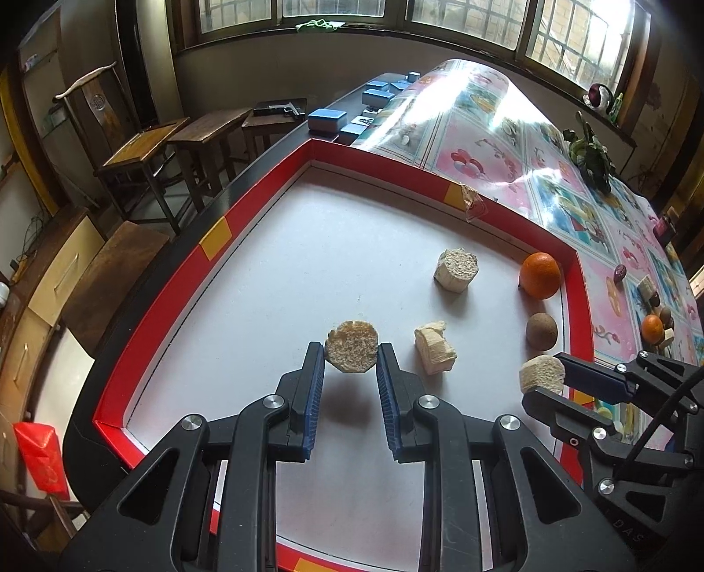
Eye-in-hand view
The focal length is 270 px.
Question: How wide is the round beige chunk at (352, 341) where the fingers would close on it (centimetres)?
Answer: 2.3 centimetres

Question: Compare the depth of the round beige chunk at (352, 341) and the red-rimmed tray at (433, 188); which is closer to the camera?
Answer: the round beige chunk

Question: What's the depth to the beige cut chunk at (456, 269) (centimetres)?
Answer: 15.7 centimetres

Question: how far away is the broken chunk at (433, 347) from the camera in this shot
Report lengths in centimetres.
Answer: 12.4 centimetres

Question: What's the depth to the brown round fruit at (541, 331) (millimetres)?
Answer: 142 millimetres

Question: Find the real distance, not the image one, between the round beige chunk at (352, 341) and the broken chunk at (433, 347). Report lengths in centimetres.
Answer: 4.0 centimetres

